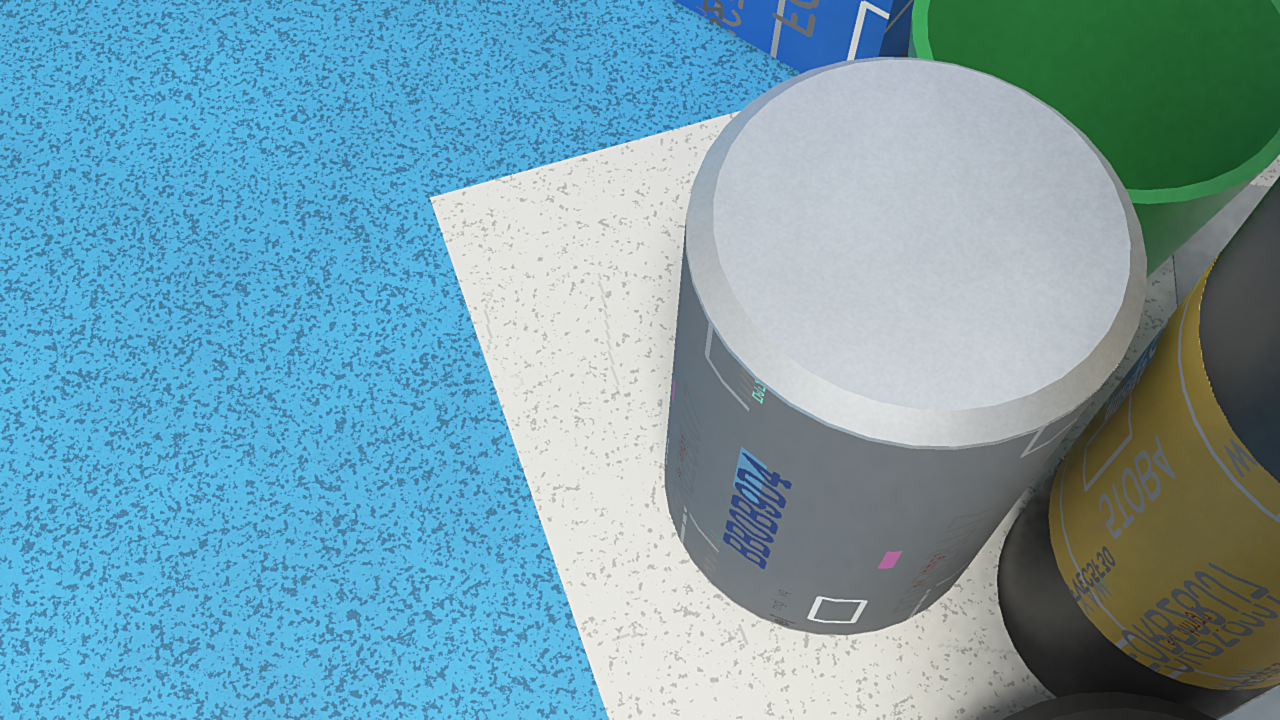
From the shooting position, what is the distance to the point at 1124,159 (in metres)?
0.313

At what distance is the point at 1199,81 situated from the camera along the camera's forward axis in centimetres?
28.5

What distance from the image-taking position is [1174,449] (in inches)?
7.98

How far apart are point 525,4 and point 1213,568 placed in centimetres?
24.5

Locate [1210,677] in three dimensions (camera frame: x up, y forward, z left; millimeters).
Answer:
(-58, 239, -104)

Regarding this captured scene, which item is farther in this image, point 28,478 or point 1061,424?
point 28,478

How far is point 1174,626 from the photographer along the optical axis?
22.8 centimetres

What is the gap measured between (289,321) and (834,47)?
0.514ft

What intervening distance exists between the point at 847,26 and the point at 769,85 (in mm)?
32

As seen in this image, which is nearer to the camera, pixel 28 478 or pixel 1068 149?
pixel 1068 149

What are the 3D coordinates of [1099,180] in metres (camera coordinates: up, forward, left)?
(0.029, 0.212, -0.074)

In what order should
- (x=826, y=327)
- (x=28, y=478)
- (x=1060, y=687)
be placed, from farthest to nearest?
(x=28, y=478) > (x=1060, y=687) > (x=826, y=327)

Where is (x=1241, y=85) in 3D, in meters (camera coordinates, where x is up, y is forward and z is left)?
(0.057, 0.272, -0.125)

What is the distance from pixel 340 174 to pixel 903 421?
0.200m

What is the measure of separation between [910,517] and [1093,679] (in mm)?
75

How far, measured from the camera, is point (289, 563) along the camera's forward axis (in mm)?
295

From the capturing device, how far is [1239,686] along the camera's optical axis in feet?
0.794

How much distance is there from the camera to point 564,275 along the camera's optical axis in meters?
0.330

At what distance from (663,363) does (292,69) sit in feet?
0.445

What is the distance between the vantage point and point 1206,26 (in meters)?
0.278

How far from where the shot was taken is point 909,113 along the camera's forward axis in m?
0.218

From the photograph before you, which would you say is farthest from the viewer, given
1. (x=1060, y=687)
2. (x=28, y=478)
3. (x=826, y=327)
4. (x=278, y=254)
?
(x=278, y=254)
